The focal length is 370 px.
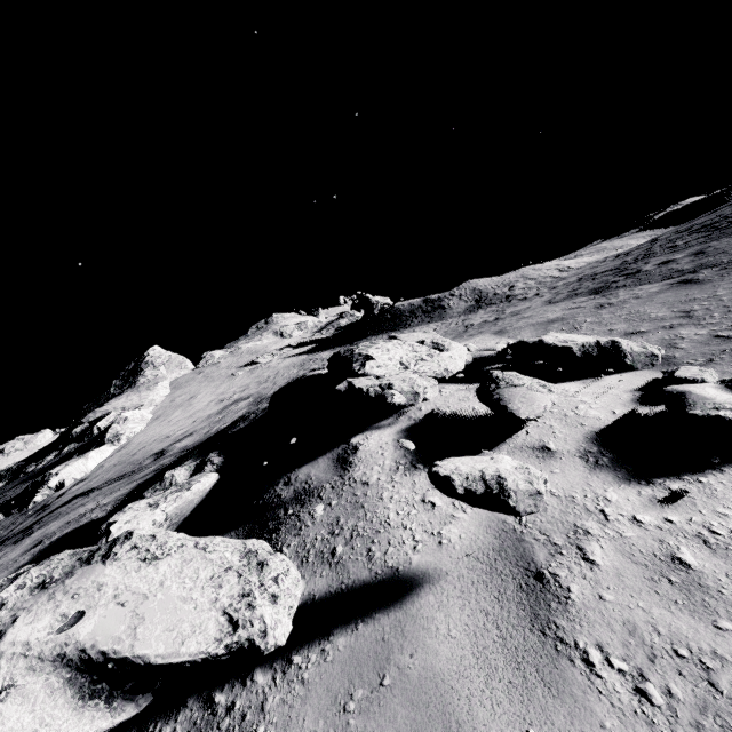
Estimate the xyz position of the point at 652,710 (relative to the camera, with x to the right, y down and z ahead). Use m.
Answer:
(1.11, 1.34, 1.42)

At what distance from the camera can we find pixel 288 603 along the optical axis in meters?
1.48

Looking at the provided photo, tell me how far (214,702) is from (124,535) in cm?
129

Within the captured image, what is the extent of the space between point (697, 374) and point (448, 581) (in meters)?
3.20

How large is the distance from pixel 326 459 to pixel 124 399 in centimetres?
4008

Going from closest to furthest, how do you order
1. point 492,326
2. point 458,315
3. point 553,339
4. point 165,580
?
point 165,580
point 553,339
point 492,326
point 458,315

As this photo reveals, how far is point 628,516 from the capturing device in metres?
2.32

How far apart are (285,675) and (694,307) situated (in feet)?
24.5

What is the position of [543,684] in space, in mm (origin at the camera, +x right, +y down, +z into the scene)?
(775, 1389, 1596)

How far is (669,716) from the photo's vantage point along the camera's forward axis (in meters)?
1.39

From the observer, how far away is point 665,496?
2.38 m

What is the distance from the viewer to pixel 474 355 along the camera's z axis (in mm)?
5914

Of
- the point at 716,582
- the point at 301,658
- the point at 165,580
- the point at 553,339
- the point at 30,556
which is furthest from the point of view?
the point at 30,556

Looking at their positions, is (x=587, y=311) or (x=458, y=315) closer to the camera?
(x=587, y=311)

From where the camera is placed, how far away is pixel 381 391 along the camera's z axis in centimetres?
355

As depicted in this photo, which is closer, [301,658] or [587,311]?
[301,658]

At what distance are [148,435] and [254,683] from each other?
87.3 ft

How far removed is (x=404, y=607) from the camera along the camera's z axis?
7.09ft

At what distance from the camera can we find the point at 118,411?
33.7 meters

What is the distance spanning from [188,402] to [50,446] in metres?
15.3

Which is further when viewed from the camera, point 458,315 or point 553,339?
point 458,315

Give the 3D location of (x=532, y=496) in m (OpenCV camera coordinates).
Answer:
(1.00, 0.78, 2.19)

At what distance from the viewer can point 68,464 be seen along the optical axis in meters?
21.3
